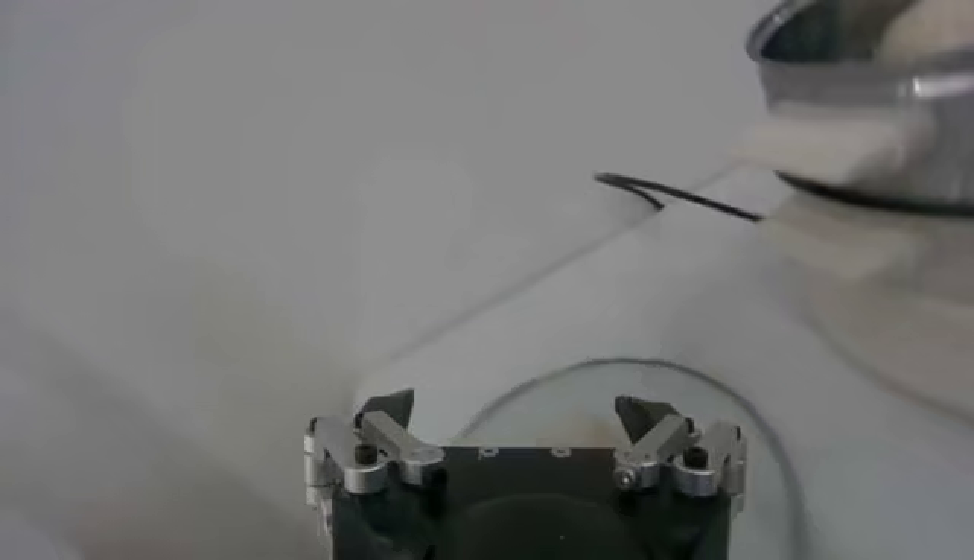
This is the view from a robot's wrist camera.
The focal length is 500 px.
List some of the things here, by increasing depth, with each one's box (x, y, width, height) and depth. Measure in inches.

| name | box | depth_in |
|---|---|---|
| metal pot | [743, 0, 231, 215] | 9.0 |
| black wire | [778, 173, 196, 46] | 9.6 |
| black wire | [594, 173, 170, 49] | 22.9 |

